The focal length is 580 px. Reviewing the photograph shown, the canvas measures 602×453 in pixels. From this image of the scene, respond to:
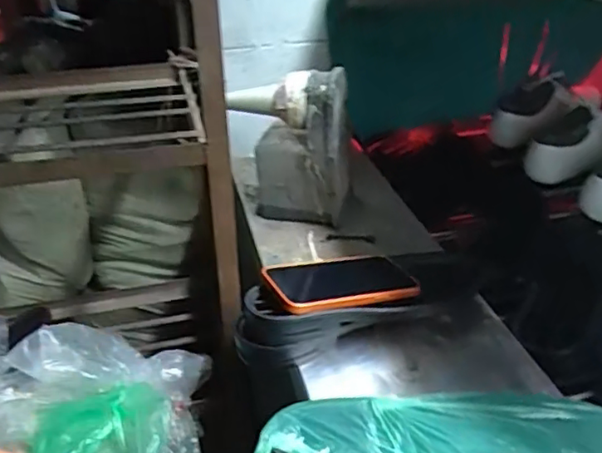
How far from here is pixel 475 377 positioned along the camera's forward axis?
0.60 m

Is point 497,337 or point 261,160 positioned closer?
point 497,337

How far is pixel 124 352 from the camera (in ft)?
2.83

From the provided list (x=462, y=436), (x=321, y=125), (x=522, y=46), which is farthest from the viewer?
(x=522, y=46)

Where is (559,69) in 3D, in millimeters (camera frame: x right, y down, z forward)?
(534, -325, 1199)

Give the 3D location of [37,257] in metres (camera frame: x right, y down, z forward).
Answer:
(-0.492, 0.057, 1.087)

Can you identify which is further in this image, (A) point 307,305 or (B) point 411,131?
(B) point 411,131

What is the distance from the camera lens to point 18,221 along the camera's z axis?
105.0 centimetres

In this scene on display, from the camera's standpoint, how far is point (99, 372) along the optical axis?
790mm

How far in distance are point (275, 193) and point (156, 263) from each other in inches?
17.75

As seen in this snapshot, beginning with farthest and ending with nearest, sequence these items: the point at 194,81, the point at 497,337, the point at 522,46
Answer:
the point at 522,46 → the point at 194,81 → the point at 497,337

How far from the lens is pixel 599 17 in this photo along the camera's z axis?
111.3 cm

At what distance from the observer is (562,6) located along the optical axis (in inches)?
42.24

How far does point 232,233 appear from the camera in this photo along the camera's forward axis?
2.172 ft

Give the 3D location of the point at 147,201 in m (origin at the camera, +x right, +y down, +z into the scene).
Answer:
(-0.300, -0.049, 1.135)

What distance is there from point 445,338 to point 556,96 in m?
0.67

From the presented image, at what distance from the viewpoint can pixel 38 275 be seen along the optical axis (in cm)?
110.9

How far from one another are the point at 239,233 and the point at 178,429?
323 mm

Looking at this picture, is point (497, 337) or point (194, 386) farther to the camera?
point (194, 386)

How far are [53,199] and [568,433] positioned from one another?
96.3 cm

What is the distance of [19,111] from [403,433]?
0.68 metres

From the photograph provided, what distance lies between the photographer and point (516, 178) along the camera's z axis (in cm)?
101.5

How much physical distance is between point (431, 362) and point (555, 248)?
0.34 metres
